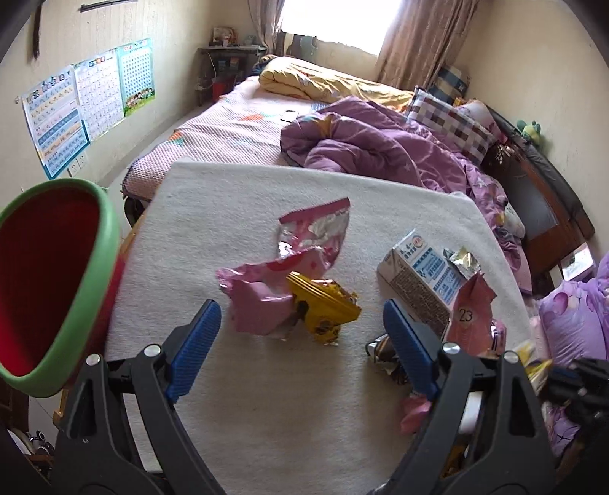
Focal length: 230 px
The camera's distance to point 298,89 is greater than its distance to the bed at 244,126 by 36.4cm.
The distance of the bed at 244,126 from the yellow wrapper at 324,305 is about 109.0cm.
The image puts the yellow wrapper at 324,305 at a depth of 14.8cm.
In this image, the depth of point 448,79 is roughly 173.7cm.
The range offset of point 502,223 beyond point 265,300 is 64.7cm.
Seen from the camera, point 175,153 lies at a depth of 77.7cm.
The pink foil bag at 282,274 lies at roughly 16.9cm from the camera.
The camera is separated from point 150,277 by 17.8cm.
